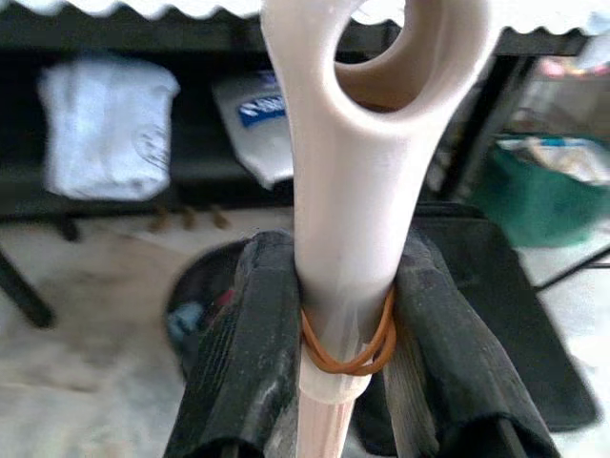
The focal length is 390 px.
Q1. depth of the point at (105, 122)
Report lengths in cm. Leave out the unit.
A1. 52.2

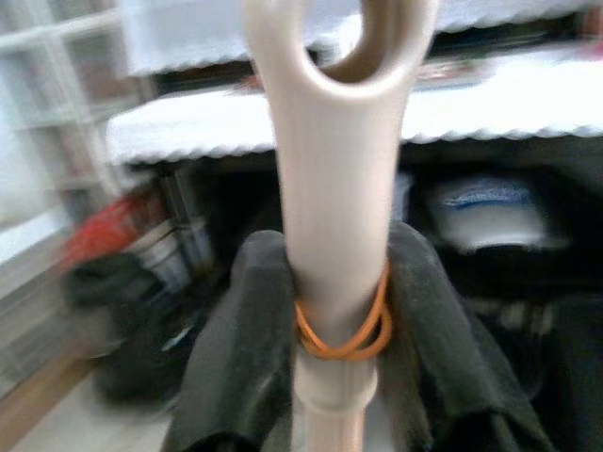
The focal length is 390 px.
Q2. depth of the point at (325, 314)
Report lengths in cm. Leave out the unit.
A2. 7.5

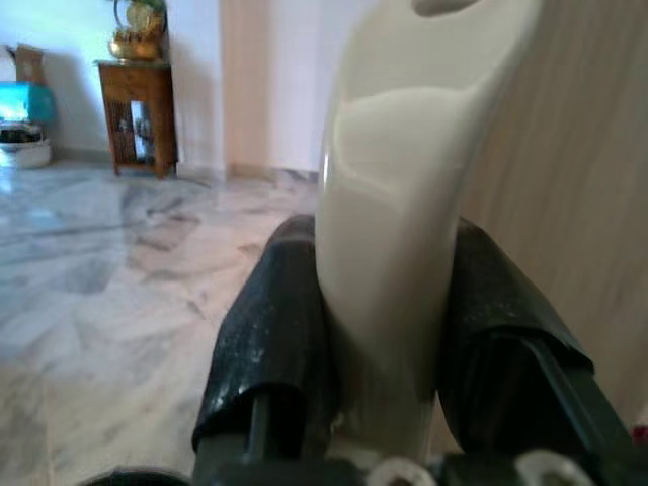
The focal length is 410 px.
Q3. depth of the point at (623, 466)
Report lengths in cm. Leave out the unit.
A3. 8.5

